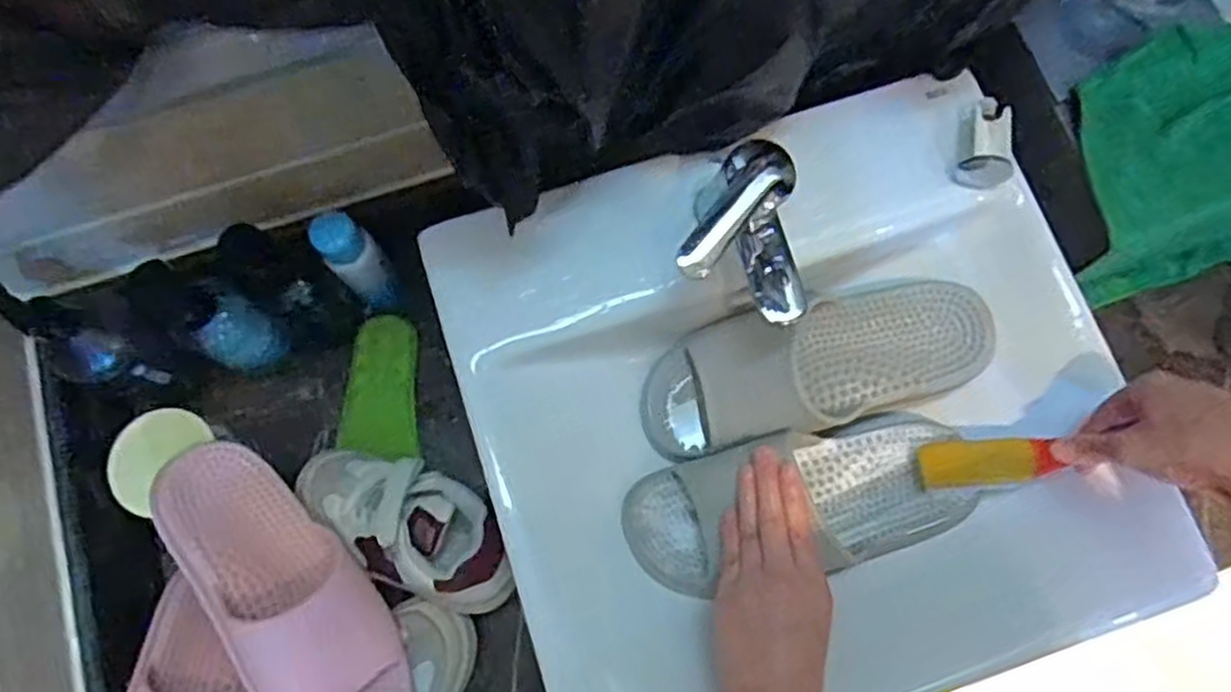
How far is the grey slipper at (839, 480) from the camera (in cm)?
54.7
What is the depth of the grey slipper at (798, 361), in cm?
59.7
